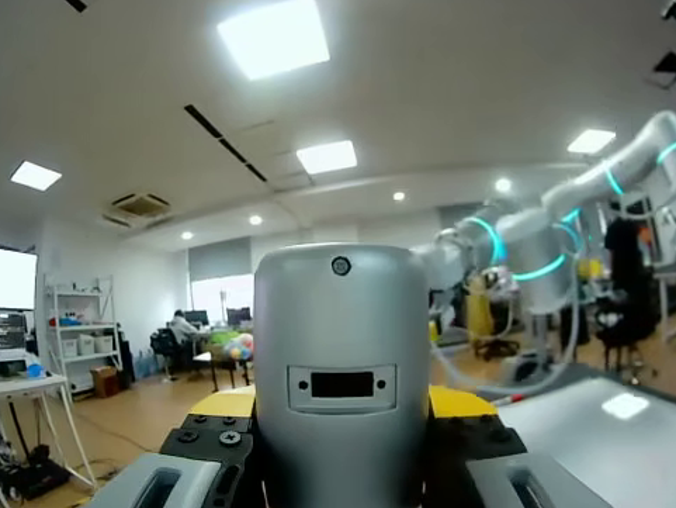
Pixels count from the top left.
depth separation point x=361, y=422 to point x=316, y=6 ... 1.19 m
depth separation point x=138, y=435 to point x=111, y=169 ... 0.63 m
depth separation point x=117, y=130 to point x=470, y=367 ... 1.12 m
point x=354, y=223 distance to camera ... 5.10 m
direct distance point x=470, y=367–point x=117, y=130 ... 4.39 m
